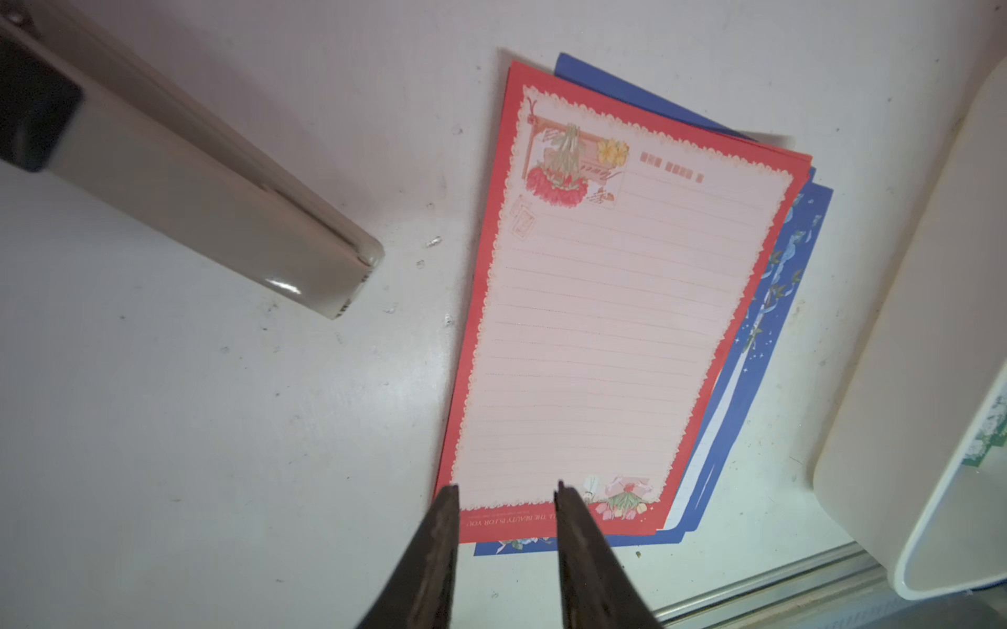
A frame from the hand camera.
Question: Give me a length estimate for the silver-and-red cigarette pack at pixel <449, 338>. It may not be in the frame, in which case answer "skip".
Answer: skip

Question: Estimate the distance from the camera to the red-bordered sheet at pixel <609, 326>. It may not be in the frame, in which case answer "skip".
Answer: 20.2 cm

